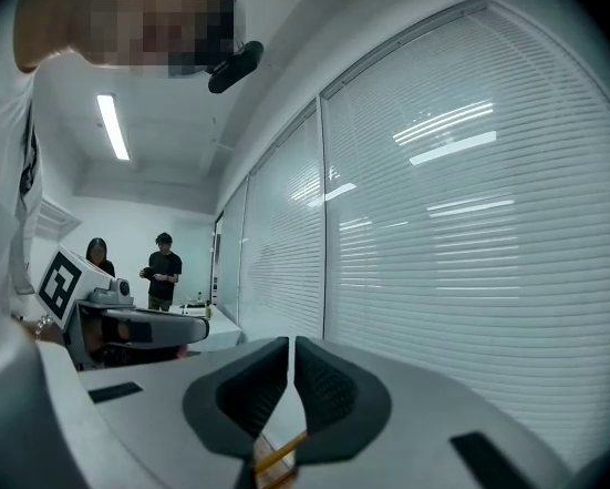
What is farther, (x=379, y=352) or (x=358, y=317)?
(x=358, y=317)

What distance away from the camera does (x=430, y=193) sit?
423 millimetres

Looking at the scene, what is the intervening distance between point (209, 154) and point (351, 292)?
10.561ft

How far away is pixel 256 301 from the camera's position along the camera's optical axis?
1.157m

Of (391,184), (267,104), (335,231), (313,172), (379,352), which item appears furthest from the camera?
(267,104)

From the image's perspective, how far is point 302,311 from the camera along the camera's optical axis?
0.758m

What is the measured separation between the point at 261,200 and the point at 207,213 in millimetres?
2517

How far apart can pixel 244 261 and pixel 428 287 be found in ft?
4.494

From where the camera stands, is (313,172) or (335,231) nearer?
(335,231)

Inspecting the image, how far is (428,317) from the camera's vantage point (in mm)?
377

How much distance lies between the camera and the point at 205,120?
1.959 metres

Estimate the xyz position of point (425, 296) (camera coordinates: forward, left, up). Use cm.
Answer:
(39.7, -33.0, -13.5)

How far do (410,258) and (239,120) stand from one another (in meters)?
2.837

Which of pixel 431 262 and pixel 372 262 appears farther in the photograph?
pixel 372 262

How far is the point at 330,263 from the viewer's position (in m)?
0.673

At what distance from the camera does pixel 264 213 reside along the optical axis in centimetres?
124.2

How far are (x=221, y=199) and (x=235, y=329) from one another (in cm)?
237.2

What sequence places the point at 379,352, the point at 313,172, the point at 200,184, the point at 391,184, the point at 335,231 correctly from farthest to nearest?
the point at 200,184 → the point at 313,172 → the point at 335,231 → the point at 391,184 → the point at 379,352

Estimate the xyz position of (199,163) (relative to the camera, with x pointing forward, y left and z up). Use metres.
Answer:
(2.913, 2.110, 1.700)

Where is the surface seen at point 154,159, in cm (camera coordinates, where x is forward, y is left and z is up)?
(241.0, 290.5, 175.9)

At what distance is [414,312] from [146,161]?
4394 mm

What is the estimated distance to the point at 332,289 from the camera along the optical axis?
0.648 metres

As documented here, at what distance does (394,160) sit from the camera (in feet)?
1.697
